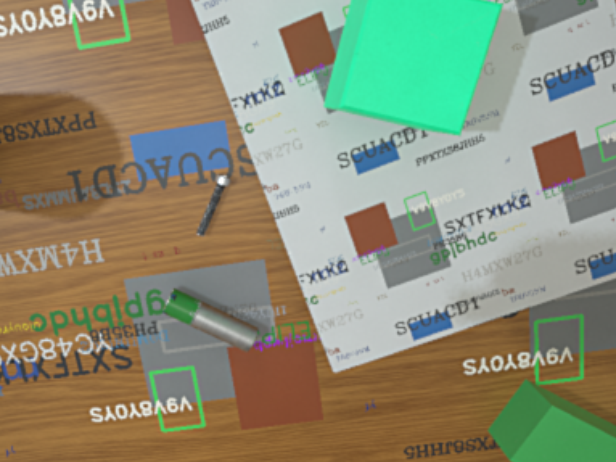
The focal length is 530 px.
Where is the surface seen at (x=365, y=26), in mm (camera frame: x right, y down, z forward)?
(18, -69, 187)

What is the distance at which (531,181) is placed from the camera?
0.830 ft

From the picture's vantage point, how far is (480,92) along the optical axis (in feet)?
0.792

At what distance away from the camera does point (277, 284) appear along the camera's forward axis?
0.285m

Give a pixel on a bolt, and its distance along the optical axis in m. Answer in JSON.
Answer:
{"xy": [213, 203], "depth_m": 0.265}

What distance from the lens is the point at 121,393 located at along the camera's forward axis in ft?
0.951

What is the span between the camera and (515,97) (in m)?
0.244

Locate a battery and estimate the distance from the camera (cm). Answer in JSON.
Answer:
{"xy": [211, 321], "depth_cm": 27.1}

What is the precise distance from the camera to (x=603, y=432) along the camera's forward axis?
295 millimetres

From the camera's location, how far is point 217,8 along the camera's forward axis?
0.220m

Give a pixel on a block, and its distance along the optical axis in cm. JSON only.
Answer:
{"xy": [410, 55], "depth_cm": 19.1}

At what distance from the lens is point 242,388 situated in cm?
29.7

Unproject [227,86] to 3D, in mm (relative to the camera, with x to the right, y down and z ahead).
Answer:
(-36, -62, 228)

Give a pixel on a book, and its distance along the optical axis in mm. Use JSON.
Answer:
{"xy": [396, 192], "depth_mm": 247}
